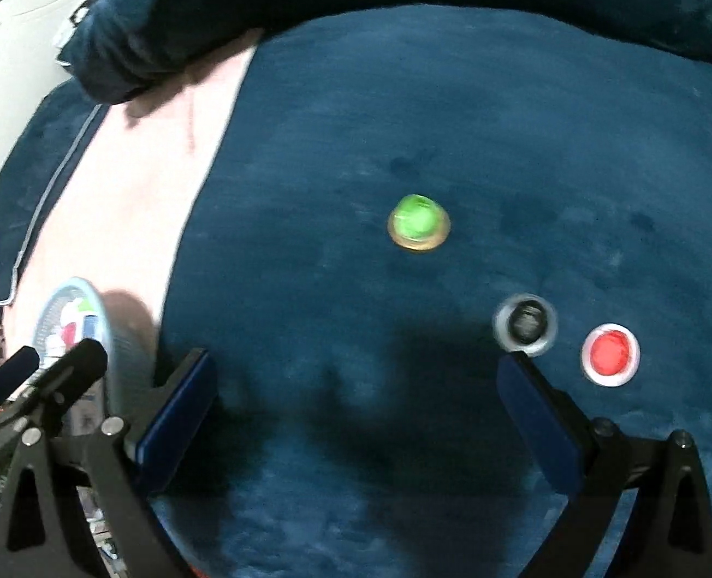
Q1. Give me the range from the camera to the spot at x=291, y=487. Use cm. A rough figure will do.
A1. about 22 cm

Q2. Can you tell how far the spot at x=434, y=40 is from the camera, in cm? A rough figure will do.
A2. about 30 cm

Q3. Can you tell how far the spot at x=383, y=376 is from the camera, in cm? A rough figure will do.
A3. about 23 cm

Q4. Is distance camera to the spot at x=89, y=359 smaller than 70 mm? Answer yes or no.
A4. no

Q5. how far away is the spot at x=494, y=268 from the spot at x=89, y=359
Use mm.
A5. about 245 mm

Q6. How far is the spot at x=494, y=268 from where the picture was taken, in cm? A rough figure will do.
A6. about 22 cm

